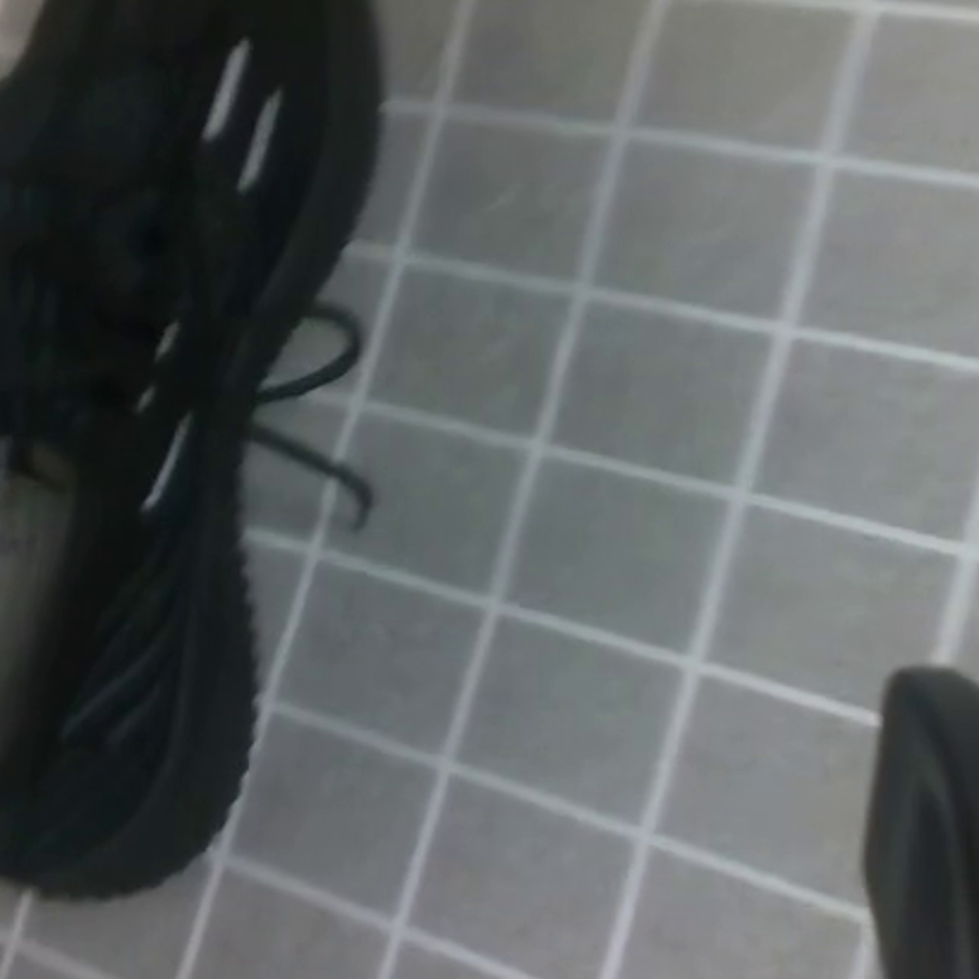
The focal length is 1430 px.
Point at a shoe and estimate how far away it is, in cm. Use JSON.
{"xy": [70, 417], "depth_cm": 33.5}
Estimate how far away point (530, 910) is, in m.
0.323
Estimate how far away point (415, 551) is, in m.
0.347
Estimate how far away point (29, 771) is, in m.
0.328
